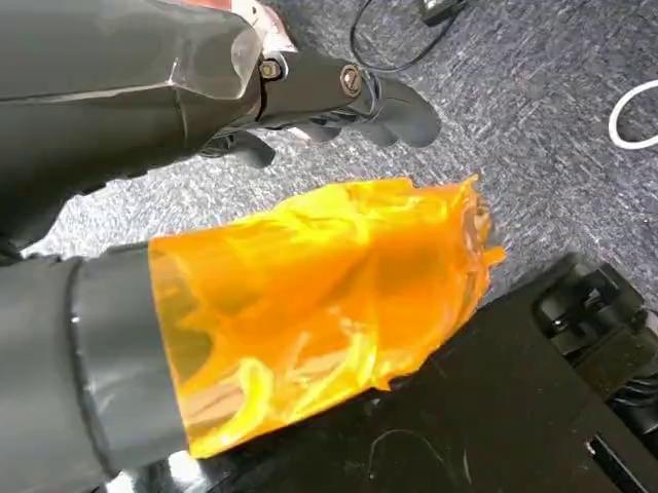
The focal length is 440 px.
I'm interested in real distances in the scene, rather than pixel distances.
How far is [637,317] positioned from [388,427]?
0.12m

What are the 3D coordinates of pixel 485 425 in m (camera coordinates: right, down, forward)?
(0.045, 0.052, 0.127)

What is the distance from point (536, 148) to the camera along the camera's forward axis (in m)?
0.54

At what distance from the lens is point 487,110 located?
1.863ft

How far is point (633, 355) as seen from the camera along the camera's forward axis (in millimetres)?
158

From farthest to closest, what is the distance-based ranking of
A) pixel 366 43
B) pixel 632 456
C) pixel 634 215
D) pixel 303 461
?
pixel 366 43 > pixel 634 215 > pixel 632 456 > pixel 303 461

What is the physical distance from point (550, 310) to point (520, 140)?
41.1cm

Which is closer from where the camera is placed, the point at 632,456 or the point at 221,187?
the point at 632,456

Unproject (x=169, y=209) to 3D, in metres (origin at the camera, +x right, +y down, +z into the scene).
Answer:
(-0.314, -0.074, 0.866)

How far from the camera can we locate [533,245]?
0.54 metres

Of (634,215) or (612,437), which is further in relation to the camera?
(634,215)

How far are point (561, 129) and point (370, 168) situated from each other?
0.25 metres

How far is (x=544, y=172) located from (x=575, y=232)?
8.1 centimetres

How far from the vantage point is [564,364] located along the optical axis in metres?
0.15

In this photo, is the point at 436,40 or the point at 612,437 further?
the point at 436,40

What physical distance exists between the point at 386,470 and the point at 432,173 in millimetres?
536

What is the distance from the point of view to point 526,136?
54.4cm

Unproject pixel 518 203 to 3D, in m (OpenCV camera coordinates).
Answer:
(0.237, -0.053, 0.549)

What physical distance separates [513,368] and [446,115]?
512 millimetres

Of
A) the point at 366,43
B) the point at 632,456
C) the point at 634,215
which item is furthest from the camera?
the point at 366,43

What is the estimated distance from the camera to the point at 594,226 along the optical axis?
0.51 metres

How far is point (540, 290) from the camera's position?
17.2 centimetres

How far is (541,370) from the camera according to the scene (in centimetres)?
14.6
